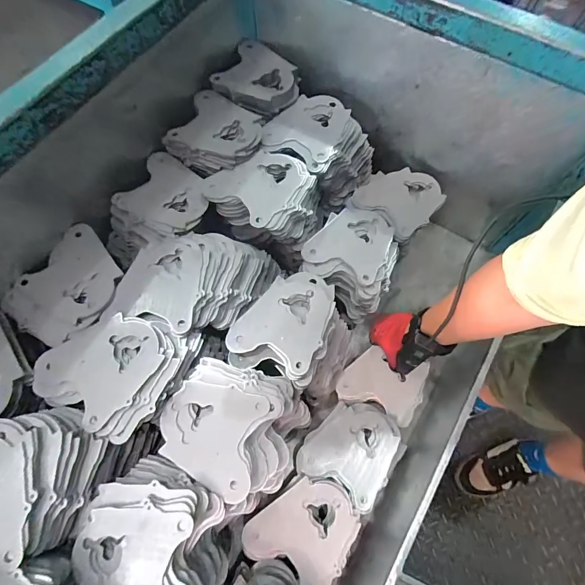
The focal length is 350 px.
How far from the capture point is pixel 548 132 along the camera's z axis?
534mm

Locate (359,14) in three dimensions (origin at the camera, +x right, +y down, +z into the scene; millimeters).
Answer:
(112, -458, 586)

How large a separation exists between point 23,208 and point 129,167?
0.188 m

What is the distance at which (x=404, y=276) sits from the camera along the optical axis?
0.745 metres

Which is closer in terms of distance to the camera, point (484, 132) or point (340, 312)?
point (484, 132)

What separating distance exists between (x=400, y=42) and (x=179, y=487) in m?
0.726

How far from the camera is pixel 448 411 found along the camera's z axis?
2.094 feet

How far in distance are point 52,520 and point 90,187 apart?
539 mm

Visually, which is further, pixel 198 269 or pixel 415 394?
pixel 415 394

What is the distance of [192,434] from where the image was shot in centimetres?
47.6

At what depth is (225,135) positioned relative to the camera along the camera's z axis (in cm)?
65.1

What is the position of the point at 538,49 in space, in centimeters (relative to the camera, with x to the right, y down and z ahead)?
(33.3, -32.7, 47.1)

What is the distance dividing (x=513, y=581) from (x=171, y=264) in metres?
1.133

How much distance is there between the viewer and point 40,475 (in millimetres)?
421

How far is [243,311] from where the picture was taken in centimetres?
57.0

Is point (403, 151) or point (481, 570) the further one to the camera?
point (481, 570)

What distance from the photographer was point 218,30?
0.692 metres

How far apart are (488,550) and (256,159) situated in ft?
3.599

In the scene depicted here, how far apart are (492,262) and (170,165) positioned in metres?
0.578

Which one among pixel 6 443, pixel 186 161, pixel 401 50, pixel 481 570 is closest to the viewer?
pixel 6 443

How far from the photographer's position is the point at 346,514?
0.515 meters

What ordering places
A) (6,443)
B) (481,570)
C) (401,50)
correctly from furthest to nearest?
1. (481,570)
2. (401,50)
3. (6,443)

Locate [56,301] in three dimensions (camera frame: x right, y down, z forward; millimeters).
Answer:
(-364, 14, 554)
